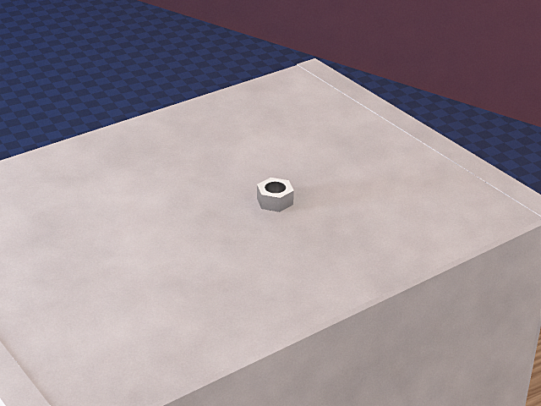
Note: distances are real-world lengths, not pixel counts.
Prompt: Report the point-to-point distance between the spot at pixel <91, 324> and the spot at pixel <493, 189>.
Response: 25.7 cm.

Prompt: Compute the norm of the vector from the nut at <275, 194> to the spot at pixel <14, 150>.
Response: 261.0 cm.

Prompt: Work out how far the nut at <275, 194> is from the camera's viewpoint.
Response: 63.2 cm.

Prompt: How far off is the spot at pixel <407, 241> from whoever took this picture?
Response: 61.3 cm.

